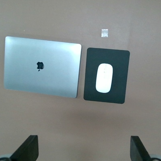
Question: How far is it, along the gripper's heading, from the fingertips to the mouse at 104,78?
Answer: Roughly 45 centimeters

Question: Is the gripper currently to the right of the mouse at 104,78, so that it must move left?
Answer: Nope

